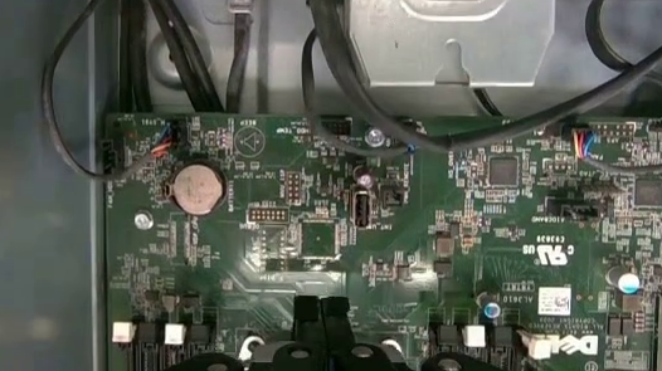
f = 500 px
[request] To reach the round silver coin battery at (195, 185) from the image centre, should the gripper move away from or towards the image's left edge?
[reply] towards
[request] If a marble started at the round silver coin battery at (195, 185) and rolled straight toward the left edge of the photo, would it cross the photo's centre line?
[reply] no
